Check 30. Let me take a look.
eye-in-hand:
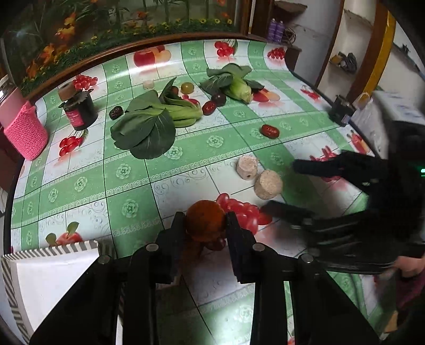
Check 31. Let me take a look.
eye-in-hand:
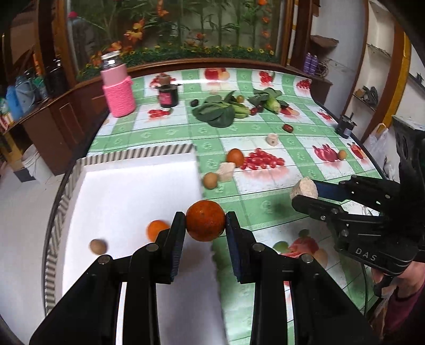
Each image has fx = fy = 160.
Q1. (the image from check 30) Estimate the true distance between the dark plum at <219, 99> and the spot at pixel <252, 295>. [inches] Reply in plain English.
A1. Looks like 10.9in.

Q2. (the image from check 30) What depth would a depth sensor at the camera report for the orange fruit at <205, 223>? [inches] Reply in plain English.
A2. Roughly 4.4in.

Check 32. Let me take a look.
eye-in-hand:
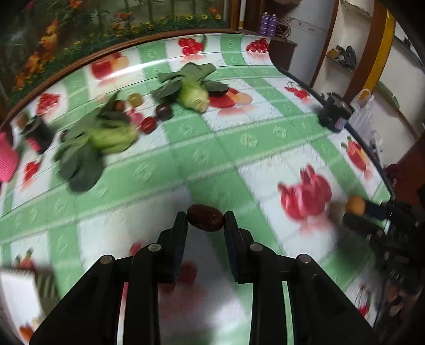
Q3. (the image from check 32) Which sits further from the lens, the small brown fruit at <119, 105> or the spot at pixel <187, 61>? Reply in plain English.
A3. The spot at pixel <187, 61> lies farther out.

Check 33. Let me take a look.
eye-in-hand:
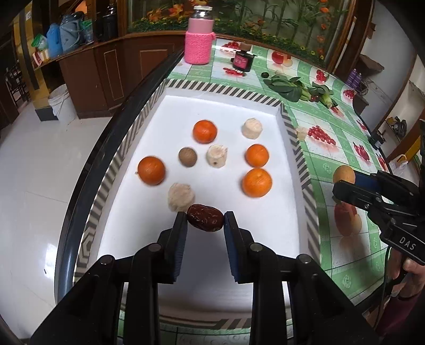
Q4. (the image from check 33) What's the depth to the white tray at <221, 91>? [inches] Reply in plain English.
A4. Somewhere near 10.6in.

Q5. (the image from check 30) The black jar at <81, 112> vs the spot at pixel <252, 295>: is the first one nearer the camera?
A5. no

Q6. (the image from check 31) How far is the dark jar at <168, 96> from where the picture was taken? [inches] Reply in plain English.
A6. 15.4in from the camera.

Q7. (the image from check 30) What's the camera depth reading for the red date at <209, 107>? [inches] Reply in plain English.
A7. 9.6in.

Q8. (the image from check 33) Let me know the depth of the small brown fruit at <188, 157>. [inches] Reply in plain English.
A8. Approximately 7.3in.

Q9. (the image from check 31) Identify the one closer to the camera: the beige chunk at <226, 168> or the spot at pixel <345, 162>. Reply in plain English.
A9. That's the beige chunk at <226, 168>.

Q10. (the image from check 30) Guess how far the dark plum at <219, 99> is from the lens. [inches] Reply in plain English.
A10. Somewhere near 10.1in.

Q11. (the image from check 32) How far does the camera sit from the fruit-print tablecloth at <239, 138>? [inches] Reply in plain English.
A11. I'd estimate 8.2in.

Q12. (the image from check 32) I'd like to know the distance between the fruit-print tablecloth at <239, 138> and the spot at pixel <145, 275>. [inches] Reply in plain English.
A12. About 7.4in apart.

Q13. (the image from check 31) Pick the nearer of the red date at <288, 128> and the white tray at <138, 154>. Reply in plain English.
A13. The white tray sits closer.

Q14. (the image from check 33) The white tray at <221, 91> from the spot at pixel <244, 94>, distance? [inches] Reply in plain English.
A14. It comes to 1.6in.

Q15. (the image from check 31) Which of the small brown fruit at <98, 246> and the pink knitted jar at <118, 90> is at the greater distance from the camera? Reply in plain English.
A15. The pink knitted jar, I'd say.

